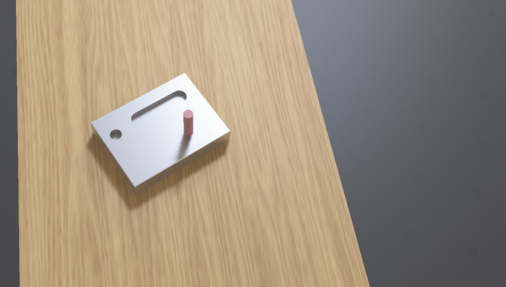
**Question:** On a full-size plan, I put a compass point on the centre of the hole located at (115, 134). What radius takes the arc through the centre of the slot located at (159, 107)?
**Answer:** 1.5 inches

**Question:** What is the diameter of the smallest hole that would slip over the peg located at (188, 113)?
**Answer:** 0.3 inches

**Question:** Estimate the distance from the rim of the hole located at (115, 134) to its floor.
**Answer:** 0.2 inches

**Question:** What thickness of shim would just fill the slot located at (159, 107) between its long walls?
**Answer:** 0.5 inches

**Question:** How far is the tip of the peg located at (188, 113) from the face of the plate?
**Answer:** 1.1 inches

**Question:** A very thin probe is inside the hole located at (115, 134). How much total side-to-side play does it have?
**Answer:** 0.3 inches

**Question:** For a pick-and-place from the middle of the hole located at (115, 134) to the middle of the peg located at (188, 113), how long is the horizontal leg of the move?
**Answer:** 2.1 inches

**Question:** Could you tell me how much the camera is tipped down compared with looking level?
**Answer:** 62 deg

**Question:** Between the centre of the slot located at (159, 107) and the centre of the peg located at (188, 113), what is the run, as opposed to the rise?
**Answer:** 1.2 inches

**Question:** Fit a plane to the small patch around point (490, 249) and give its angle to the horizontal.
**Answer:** 0 deg

